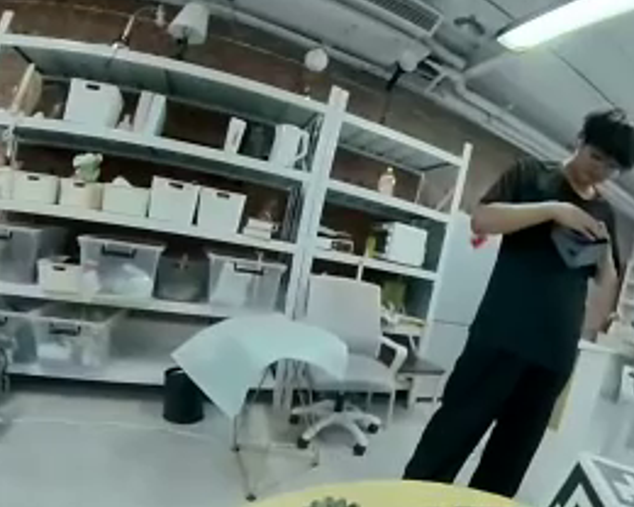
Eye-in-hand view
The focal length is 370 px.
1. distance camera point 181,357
144.9 centimeters
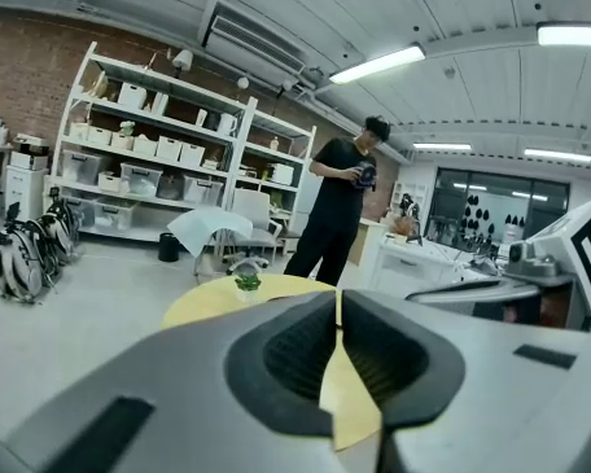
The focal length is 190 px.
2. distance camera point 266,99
262.2 centimeters
